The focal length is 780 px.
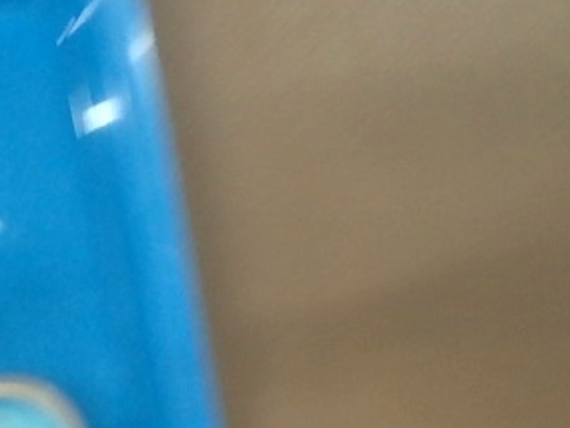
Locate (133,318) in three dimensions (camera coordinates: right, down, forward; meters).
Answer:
(-0.057, 0.039, 0.287)

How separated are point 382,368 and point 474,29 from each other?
13.9 centimetres

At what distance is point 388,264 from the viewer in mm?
317

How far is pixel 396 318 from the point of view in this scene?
0.32m

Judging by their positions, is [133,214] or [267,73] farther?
[267,73]

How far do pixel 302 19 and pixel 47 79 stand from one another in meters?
0.10

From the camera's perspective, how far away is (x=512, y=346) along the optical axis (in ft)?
1.10

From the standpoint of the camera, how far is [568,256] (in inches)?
13.31

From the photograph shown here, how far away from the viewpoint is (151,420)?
294mm

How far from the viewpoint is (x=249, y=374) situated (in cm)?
30.6

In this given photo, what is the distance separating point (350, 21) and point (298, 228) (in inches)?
3.16

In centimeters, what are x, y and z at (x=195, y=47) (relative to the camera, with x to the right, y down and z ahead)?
(-3.3, -6.1, 28.9)

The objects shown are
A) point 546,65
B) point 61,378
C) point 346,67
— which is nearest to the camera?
point 61,378

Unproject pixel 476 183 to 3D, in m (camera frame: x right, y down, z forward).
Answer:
(0.076, -0.011, 0.324)

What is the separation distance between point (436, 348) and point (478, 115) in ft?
0.31

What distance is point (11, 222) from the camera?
0.895ft

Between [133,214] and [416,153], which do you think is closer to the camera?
[133,214]

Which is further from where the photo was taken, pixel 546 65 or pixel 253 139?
pixel 546 65

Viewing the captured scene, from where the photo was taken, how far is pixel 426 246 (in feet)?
1.05

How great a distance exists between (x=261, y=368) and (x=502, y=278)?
107 mm

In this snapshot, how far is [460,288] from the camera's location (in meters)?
0.33

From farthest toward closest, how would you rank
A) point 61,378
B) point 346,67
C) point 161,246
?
point 346,67
point 61,378
point 161,246

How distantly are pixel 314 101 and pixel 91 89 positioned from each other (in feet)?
0.28
